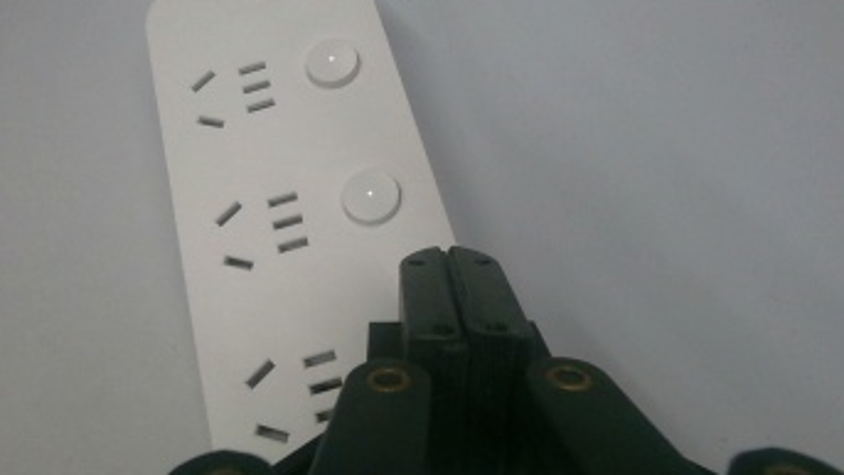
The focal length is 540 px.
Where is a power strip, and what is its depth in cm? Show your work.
Pixel: (308, 205)
Opposite edges: (179, 225), (434, 185)
Size in pixels = √((434 - 179)² + (225 - 185)²) = 258 px
Actual size ≈ 6.5 cm
Distance = focal length × actual size / size in pixels = 540 × 6.5 / 258 = 13.6 cm
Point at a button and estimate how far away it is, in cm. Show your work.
Pixel: (370, 190)
Opposite edges: (343, 196), (399, 196)
Size in pixels = 399 - 343 = 56 px
Actual size ≈ 1.4 cm
Distance = focal length × actual size / size in pixels = 540 × 1.4 / 56 = 13.5 cm
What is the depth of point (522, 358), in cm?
7.2
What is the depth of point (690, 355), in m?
0.145
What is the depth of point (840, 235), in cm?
15.2
